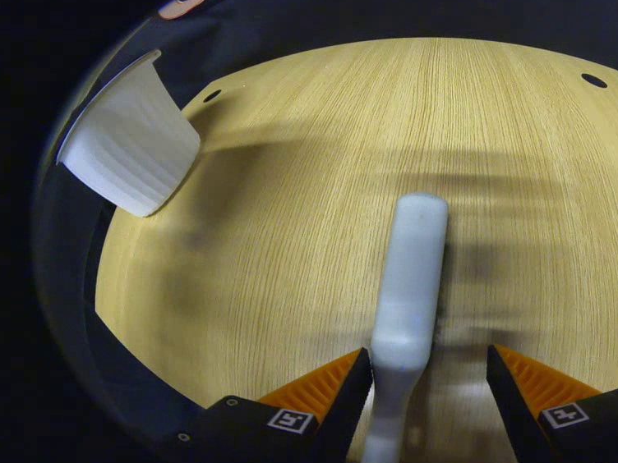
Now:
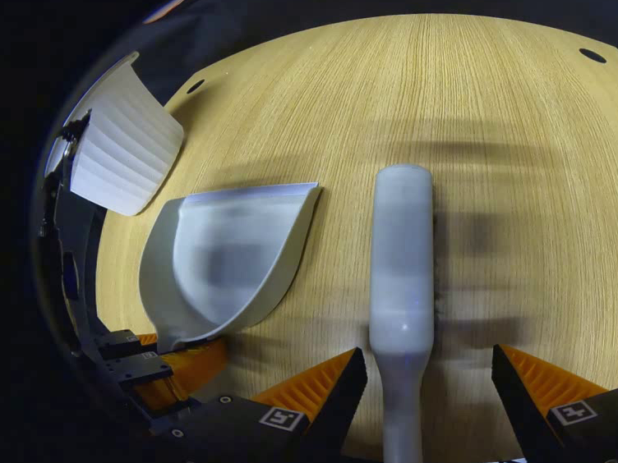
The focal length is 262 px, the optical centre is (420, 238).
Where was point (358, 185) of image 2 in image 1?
[370, 204]
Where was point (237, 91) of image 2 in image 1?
[254, 105]
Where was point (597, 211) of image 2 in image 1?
[592, 232]
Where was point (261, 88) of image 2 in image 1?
[278, 104]
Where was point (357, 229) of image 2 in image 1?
[366, 244]
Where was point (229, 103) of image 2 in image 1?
[246, 116]
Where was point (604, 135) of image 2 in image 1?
[601, 160]
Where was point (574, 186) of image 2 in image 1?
[570, 209]
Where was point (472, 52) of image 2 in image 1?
[479, 79]
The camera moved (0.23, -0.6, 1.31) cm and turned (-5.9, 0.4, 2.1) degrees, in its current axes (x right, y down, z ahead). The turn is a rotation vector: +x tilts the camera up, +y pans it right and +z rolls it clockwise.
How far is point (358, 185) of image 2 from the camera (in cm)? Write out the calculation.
Same point in image 1: (370, 204)
Lens distortion: too large to triangulate
Depth by eye ~ 19.2 cm
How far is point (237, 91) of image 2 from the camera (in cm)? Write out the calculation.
Same point in image 1: (254, 105)
Lens distortion: too large to triangulate
Depth by eye ~ 25.6 cm
